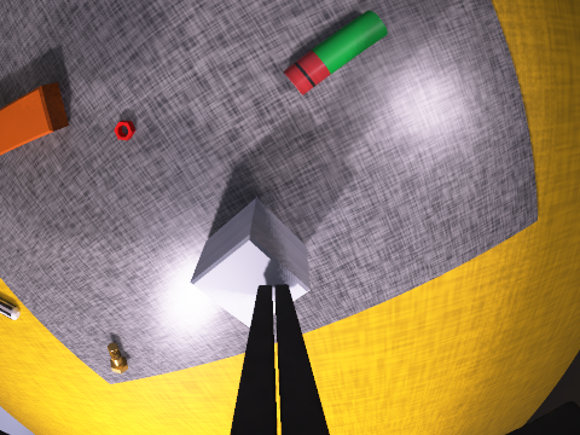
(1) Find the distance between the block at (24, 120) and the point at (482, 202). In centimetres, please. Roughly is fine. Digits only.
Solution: 27
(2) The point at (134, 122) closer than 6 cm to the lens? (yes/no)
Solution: No.
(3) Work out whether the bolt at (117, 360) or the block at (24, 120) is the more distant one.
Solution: bolt
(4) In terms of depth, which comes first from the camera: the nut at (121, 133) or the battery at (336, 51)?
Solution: battery
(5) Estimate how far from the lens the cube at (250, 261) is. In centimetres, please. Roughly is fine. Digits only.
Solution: 13
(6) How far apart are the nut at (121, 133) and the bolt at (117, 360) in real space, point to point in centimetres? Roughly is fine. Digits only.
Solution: 20
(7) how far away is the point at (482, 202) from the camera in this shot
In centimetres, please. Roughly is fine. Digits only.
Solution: 17
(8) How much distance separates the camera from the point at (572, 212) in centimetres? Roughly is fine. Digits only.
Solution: 18
